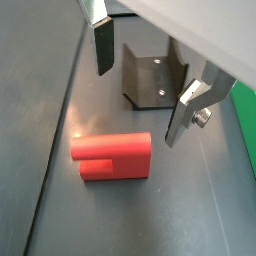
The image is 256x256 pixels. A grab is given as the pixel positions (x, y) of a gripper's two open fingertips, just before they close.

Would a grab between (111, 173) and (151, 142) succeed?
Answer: No

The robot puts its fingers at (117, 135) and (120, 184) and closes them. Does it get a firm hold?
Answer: Yes

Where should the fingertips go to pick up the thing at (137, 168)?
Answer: [[100, 188], [118, 133]]

